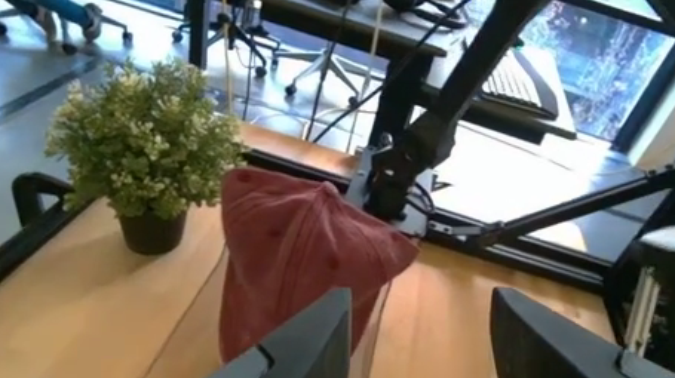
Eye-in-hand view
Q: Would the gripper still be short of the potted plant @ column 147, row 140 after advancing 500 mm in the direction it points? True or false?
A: False
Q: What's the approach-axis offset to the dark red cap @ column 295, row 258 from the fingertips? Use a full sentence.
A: To be level with the dark red cap @ column 295, row 258, the gripper must still advance 0.272 m.
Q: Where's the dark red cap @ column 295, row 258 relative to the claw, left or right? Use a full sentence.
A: The dark red cap @ column 295, row 258 lies to the gripper's left.
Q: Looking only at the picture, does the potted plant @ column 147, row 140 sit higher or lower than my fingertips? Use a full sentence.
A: In the picture, the potted plant @ column 147, row 140 appears higher than the fingertips.
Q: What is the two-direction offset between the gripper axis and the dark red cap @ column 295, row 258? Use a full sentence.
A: To center the dark red cap @ column 295, row 258 on the tool axis, the gripper moves 0.070 m to the left and 0.106 m down.
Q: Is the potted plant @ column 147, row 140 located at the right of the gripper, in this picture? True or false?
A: False
